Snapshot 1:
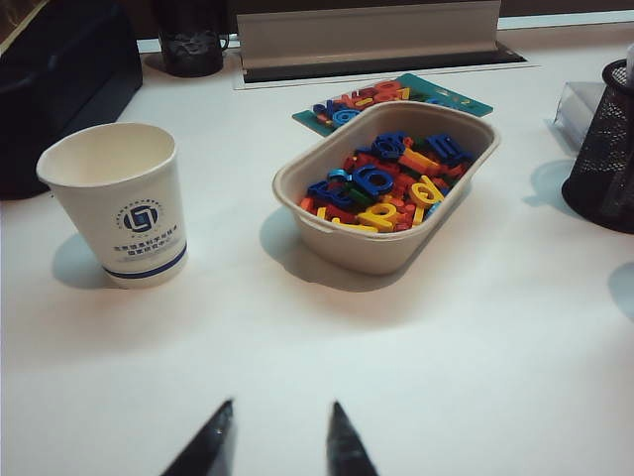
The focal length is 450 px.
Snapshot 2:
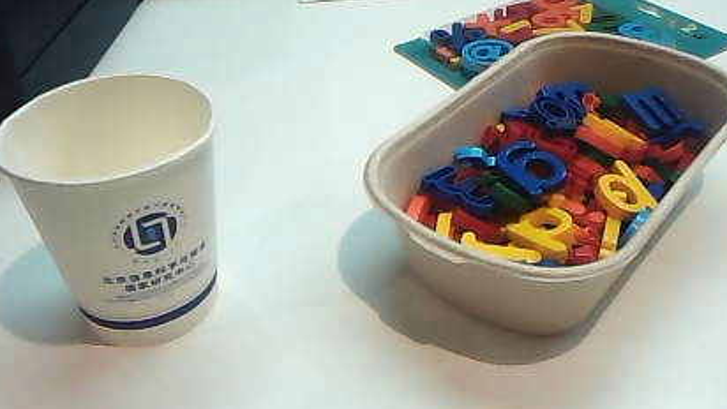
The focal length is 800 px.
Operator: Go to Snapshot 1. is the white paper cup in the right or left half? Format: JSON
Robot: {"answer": "left"}
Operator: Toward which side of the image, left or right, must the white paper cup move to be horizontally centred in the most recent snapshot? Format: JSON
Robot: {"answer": "right"}
